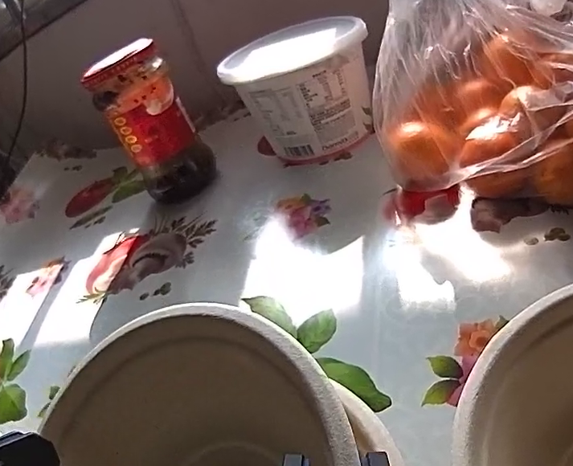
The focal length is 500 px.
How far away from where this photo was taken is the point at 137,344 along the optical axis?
163 mm

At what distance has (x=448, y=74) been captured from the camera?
0.286 meters

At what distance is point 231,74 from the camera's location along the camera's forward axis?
357 millimetres

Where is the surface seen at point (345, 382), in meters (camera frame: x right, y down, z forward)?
(0.027, 0.068, 0.218)

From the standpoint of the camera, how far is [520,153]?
242mm

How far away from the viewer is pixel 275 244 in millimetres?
321

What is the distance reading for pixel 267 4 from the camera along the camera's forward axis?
19.98 inches

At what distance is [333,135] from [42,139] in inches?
19.60

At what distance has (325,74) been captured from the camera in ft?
1.113

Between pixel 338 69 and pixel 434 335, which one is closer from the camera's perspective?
pixel 434 335

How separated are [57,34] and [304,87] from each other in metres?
0.423

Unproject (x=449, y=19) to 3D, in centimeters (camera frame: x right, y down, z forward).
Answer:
(9.0, -12.9, 26.0)

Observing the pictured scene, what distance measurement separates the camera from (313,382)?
0.120 m

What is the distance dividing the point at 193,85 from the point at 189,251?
0.305 meters

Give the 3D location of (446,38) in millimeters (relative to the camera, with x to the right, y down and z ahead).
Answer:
(90, -119, 268)

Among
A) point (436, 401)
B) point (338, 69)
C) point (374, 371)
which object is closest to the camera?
point (436, 401)

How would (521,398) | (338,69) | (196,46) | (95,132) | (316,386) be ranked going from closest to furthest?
(316,386)
(521,398)
(338,69)
(196,46)
(95,132)

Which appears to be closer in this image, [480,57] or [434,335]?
[434,335]

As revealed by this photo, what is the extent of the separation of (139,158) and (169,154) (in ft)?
0.088

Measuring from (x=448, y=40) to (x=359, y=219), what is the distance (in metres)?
0.126

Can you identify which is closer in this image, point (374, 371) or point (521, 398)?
point (521, 398)

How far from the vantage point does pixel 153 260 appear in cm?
36.6

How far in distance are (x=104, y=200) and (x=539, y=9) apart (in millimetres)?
442
